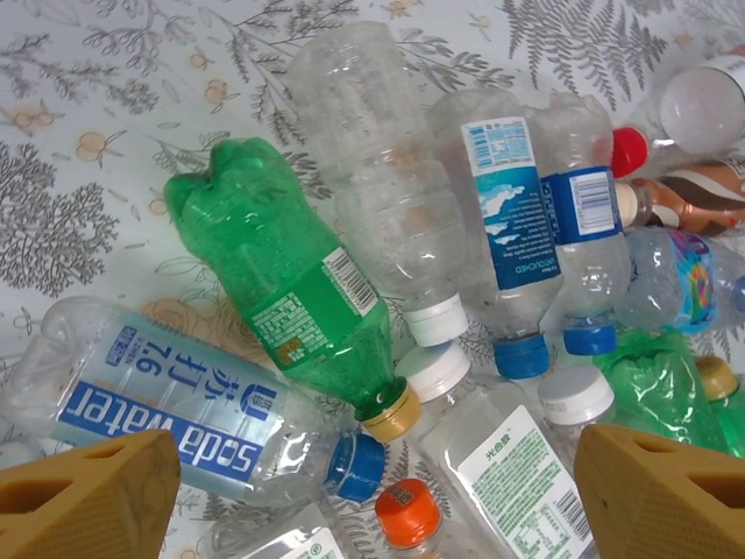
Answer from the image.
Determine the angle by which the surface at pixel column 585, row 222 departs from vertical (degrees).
62°
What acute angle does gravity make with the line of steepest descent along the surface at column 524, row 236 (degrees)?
85°
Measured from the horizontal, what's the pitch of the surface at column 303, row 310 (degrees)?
18°
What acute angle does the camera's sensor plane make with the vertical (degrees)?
70°
